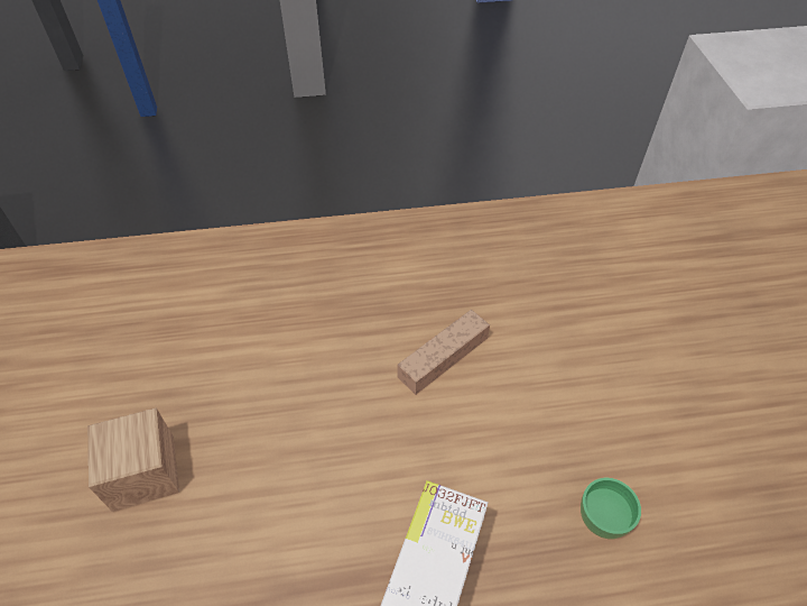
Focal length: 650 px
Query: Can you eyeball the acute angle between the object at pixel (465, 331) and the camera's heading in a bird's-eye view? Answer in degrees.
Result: 48
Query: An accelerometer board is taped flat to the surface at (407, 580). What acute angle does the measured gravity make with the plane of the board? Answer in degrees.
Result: 90
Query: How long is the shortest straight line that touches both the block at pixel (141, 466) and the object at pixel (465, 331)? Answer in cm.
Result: 15.5
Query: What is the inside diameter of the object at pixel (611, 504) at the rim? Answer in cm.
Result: 3.1
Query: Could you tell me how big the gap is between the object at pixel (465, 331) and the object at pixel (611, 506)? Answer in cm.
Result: 12.2
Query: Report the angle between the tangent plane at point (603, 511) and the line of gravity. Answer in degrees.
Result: 90
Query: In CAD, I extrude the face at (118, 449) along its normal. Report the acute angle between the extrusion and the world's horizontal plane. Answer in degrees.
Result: 90
